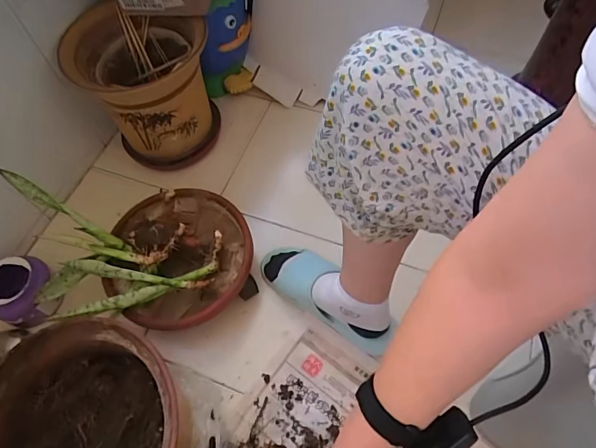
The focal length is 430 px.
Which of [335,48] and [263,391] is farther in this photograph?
[335,48]

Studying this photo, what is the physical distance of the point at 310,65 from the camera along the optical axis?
3.680 feet

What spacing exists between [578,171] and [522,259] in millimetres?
63

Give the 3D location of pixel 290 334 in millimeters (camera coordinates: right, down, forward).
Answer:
(-13, 188, 730)

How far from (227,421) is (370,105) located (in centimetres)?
52.7

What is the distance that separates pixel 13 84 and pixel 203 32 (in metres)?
0.37

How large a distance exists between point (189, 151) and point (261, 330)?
1.390 ft

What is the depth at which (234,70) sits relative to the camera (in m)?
1.02

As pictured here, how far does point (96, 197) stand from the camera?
864 mm

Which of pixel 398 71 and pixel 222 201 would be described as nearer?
pixel 398 71

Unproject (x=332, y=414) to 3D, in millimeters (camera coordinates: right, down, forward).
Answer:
(52, 292, 664)

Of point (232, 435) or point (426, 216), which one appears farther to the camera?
point (232, 435)

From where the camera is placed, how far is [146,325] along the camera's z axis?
0.68 metres

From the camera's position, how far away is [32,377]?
0.55 metres

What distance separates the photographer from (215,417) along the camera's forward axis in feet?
2.17

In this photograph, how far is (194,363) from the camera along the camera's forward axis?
0.71 metres

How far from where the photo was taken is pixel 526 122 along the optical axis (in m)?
0.36

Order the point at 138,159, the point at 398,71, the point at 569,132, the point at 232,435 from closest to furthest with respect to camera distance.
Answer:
1. the point at 569,132
2. the point at 398,71
3. the point at 232,435
4. the point at 138,159

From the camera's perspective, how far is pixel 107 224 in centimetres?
87.9

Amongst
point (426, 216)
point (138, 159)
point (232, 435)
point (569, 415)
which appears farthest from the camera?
point (138, 159)

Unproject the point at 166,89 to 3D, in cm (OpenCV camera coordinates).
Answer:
(-23.1, -23.6, 73.0)

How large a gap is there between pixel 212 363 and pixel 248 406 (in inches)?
3.67

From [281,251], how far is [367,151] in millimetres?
419
